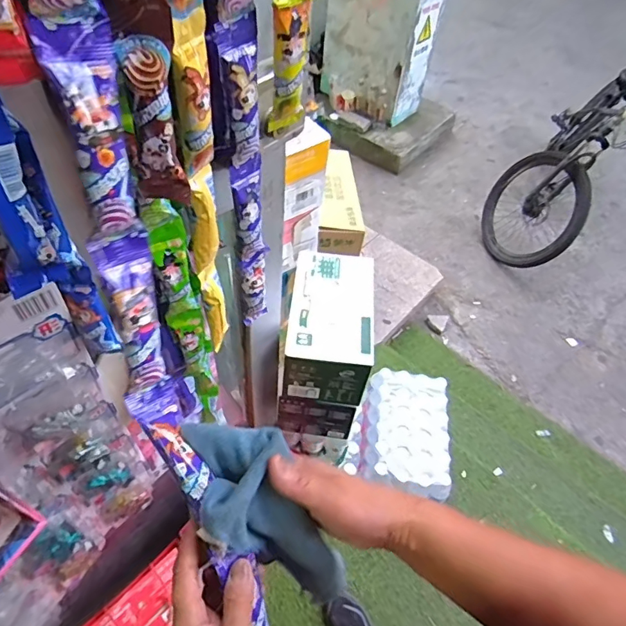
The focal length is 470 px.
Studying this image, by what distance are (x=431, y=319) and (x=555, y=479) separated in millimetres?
916

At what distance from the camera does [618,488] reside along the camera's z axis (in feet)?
6.407

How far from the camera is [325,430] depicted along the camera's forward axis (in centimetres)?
104.8

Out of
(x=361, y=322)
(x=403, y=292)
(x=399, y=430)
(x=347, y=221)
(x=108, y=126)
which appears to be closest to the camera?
(x=108, y=126)

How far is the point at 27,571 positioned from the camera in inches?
24.64

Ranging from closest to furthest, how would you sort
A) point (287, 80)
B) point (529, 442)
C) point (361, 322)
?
point (287, 80)
point (361, 322)
point (529, 442)

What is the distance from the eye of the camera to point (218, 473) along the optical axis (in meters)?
0.364

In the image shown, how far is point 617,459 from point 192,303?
2.191 meters

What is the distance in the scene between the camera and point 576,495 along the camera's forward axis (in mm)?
1740

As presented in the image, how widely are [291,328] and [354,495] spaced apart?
0.552 m

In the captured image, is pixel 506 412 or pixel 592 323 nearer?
pixel 506 412

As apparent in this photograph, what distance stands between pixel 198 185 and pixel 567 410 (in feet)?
7.351

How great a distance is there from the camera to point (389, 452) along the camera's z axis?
1.349 metres

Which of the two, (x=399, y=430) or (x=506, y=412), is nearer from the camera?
(x=399, y=430)

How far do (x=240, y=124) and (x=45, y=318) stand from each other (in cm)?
24.5

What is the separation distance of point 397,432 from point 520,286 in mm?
1619

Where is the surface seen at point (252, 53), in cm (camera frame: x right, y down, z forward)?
(-4.9, -21.1, 38.4)

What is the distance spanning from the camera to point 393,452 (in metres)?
1.351

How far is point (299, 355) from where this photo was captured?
0.847 m

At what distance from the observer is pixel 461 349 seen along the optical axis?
230.9 cm

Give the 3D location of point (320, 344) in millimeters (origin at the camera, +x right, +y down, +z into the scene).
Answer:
(14, 58, 866)

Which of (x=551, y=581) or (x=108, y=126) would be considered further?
(x=551, y=581)

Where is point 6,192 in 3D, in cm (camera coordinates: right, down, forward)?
(-19.1, -7.5, 29.5)
